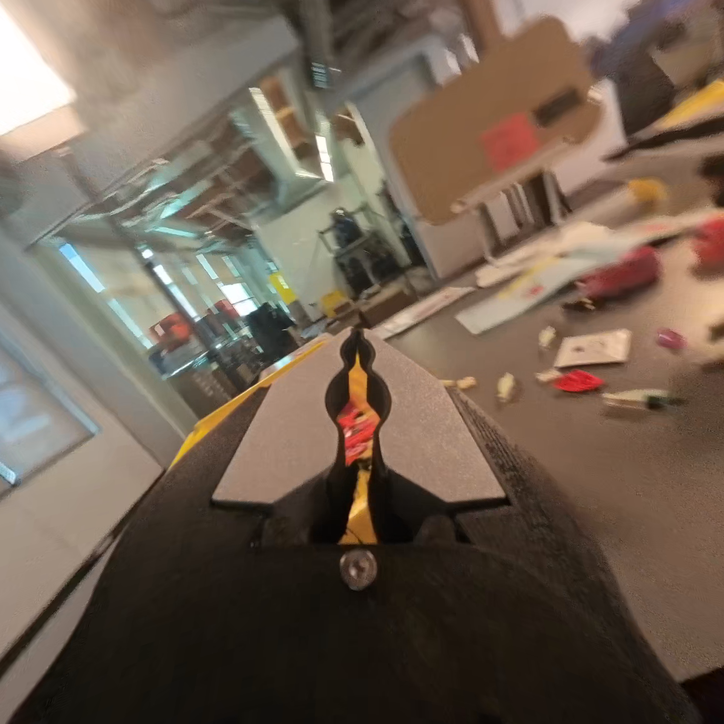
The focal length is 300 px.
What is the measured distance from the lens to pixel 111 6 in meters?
2.141

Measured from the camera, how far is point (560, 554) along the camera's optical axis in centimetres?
5.6

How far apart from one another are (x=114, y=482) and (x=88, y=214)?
2768mm

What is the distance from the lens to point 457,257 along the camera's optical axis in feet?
13.683

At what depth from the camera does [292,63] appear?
248.0cm

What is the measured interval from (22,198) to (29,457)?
7.014 ft

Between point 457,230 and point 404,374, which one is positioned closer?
point 404,374

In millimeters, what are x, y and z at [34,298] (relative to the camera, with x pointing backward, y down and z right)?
(-2663, -557, -2871)

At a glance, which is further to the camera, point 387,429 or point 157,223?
point 157,223

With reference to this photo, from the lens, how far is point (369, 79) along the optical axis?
3463 mm

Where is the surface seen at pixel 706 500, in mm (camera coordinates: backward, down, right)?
(-148, 67, 168)

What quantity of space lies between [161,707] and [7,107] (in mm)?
1197

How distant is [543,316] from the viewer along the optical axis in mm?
390

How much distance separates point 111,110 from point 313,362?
3563 millimetres

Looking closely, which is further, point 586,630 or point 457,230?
point 457,230

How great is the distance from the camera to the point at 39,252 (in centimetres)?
282.2

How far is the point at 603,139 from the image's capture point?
411.6 centimetres

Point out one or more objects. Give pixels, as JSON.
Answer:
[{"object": "dark table", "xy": [553, 467]}]
